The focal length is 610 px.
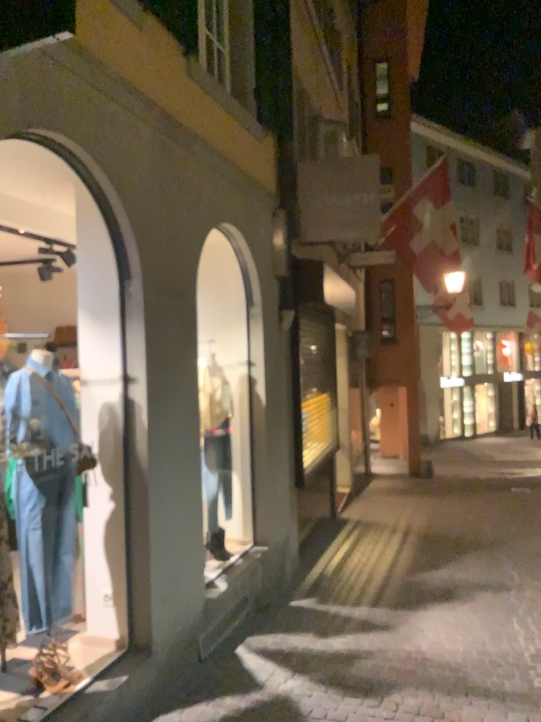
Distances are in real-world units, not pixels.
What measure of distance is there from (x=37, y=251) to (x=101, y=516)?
1897 millimetres

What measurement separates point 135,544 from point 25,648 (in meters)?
0.71

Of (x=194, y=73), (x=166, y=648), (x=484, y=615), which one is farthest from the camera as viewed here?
(x=484, y=615)

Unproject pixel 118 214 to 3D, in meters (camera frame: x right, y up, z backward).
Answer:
(-0.80, 0.74, -3.24)

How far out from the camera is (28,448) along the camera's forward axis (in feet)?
8.99

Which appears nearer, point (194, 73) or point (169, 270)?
point (169, 270)

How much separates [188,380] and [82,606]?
4.56ft

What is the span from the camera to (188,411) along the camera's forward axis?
3660mm

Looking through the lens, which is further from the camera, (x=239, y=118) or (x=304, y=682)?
(x=239, y=118)

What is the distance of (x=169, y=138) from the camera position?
12.0ft

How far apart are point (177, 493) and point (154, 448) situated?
373 mm

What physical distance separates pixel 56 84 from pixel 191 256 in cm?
142

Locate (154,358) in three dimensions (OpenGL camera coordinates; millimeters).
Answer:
(-640, -29, -3412)

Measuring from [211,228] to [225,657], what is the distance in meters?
2.85

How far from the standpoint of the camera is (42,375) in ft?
9.73

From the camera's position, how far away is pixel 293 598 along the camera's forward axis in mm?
4852

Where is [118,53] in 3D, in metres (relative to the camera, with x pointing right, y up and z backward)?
(-0.78, 1.54, -3.14)

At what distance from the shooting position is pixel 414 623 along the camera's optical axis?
444 cm

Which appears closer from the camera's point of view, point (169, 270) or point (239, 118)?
point (169, 270)

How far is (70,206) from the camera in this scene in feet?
12.3

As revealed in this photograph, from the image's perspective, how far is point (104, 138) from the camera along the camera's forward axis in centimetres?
304

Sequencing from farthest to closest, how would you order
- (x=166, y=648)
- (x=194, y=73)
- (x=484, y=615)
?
(x=484, y=615)
(x=194, y=73)
(x=166, y=648)

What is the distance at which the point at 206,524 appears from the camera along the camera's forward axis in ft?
13.5
